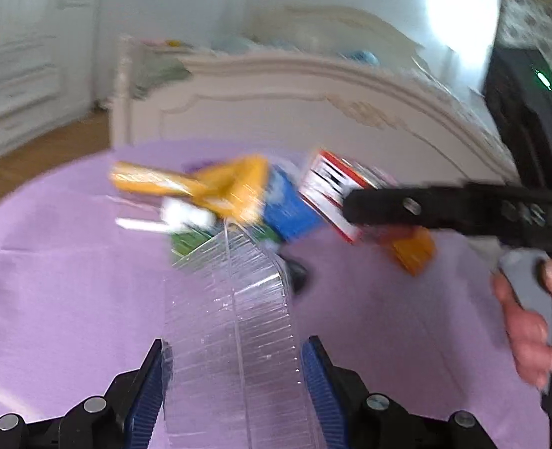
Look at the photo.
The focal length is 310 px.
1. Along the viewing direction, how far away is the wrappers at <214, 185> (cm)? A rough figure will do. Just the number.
25
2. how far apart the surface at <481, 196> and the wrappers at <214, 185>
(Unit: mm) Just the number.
203
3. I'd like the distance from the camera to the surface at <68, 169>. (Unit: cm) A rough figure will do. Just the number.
28
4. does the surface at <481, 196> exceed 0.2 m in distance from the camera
no
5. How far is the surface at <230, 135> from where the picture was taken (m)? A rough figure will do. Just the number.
1.14
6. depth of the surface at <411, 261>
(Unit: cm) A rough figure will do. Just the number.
28
